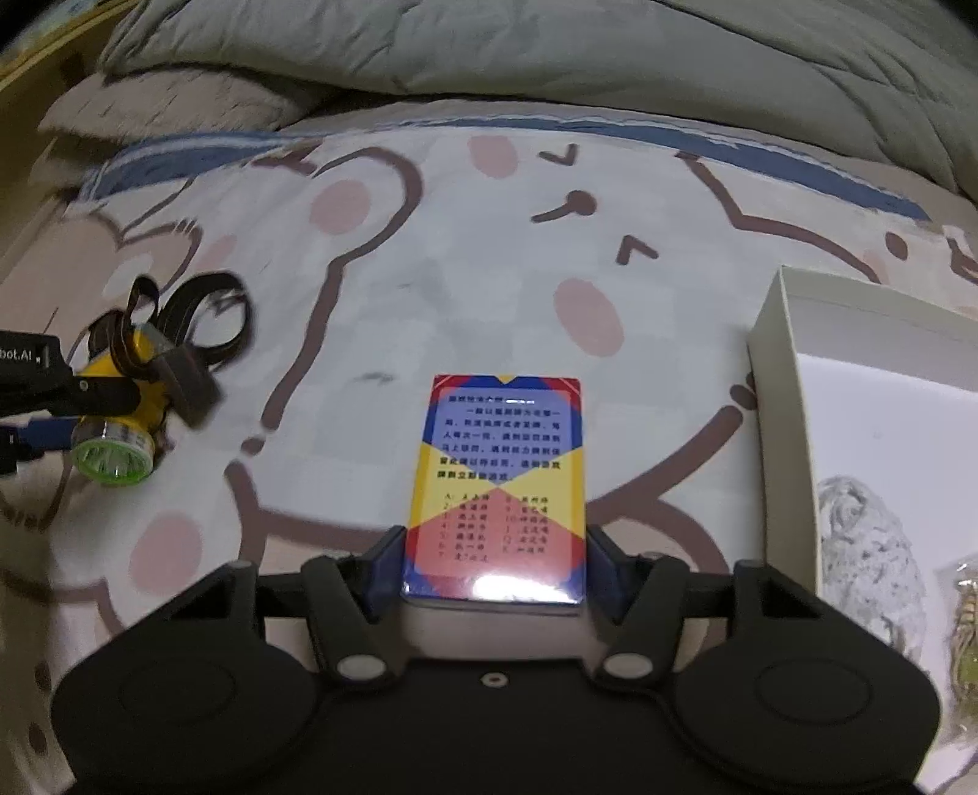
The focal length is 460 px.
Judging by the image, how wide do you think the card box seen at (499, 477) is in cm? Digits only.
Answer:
5.1
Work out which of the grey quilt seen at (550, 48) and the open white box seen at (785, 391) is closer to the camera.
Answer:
open white box
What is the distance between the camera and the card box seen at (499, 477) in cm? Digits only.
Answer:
13.6
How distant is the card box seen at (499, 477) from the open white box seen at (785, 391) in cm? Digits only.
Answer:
11.0
